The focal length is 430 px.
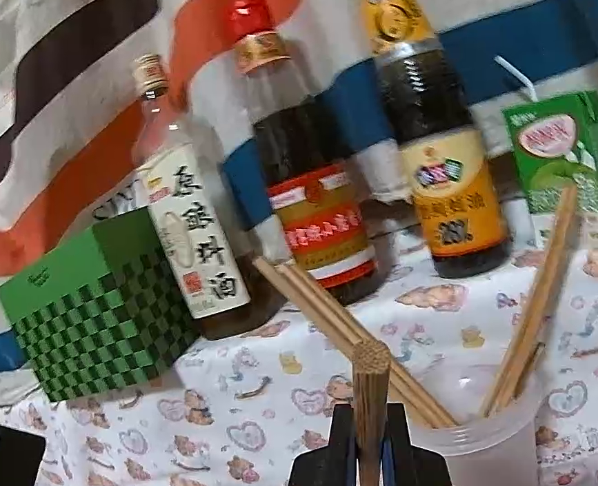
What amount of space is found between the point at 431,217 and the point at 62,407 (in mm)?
418

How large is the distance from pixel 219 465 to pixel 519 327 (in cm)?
29.0

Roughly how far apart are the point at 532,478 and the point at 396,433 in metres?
0.185

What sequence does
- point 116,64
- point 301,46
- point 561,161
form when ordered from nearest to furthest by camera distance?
point 561,161
point 301,46
point 116,64

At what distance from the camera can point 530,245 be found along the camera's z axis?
0.947ft

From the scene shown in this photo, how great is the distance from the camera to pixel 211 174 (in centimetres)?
33.7

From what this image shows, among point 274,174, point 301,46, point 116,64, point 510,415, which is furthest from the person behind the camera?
point 116,64

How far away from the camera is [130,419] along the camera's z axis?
0.362 metres

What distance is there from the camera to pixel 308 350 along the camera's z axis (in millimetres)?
298

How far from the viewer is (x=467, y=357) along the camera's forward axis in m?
0.267

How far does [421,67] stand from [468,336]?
184mm

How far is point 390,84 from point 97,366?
1.061 ft

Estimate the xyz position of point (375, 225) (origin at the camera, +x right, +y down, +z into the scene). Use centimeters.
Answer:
(7.1, -1.6, 38.9)

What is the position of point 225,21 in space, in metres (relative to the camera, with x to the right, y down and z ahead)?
(-0.069, -0.191, 0.326)

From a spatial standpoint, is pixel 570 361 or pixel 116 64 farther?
pixel 116 64

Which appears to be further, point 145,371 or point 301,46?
point 301,46

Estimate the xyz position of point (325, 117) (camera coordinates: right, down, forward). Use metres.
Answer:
(0.018, -0.097, 0.317)

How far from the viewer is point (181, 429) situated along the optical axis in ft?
1.151

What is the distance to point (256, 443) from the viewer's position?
1.090 feet

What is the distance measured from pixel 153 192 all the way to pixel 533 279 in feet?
0.961

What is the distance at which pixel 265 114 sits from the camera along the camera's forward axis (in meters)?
0.309

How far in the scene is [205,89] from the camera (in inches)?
13.37

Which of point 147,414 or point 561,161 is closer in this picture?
point 561,161
